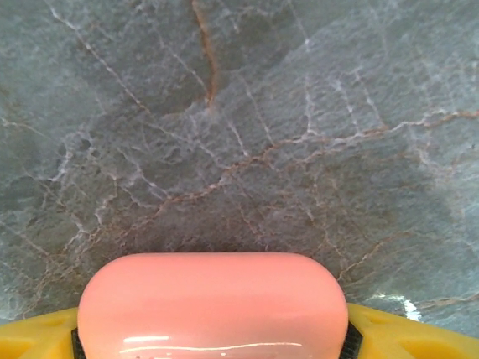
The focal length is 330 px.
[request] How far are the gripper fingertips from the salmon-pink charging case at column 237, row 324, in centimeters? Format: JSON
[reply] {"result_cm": 2.6}
